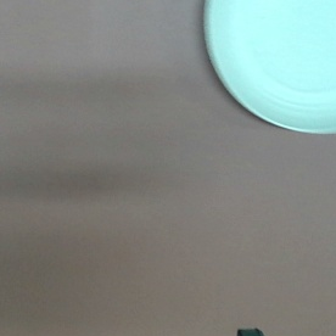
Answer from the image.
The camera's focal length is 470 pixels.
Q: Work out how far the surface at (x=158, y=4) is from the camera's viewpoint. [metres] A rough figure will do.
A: 0.48 m
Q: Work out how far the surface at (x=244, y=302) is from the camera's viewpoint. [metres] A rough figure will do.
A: 0.57 m
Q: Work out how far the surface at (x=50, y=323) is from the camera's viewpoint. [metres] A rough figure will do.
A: 0.59 m
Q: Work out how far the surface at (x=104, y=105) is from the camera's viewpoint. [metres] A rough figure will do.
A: 0.51 m
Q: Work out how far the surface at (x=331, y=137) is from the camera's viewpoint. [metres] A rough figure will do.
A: 0.51 m
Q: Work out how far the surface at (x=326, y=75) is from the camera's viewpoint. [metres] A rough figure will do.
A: 0.48 m
